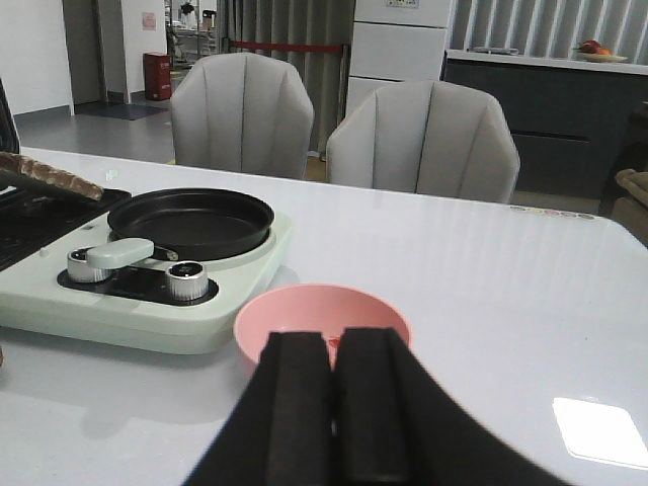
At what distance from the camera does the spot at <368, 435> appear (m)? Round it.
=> 0.08 meters
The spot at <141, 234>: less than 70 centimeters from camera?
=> yep
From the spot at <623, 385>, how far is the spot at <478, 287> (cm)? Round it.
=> 18 centimeters
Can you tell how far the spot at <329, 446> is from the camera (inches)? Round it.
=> 3 inches
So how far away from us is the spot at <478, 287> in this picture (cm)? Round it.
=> 58 centimeters
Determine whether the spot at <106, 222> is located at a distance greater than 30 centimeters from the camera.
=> yep
